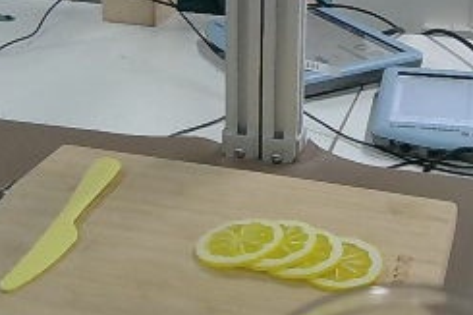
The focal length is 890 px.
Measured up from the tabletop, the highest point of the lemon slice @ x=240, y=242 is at 0.029 metres.
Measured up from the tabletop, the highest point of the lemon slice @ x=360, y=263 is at 0.022 metres.
